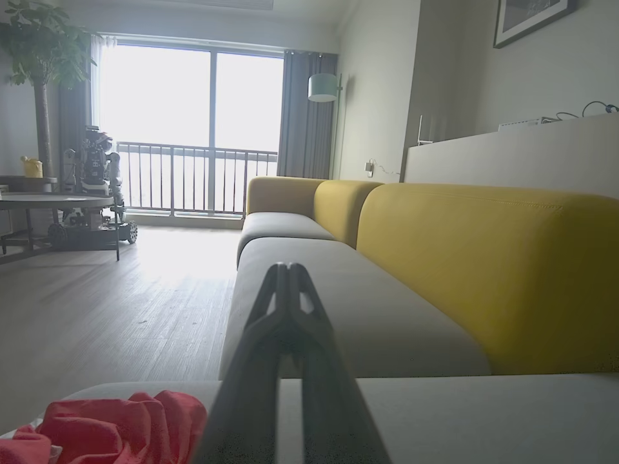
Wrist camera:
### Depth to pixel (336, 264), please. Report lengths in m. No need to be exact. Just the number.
1.2

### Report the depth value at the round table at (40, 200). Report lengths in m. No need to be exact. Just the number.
1.7

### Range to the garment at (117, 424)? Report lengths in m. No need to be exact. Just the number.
0.3

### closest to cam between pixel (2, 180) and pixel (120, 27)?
pixel (2, 180)

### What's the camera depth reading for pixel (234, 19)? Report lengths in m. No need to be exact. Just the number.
3.5

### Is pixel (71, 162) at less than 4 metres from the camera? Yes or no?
Yes

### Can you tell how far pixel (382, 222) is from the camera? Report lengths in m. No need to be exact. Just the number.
1.4

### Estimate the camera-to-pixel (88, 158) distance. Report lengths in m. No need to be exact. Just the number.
2.4

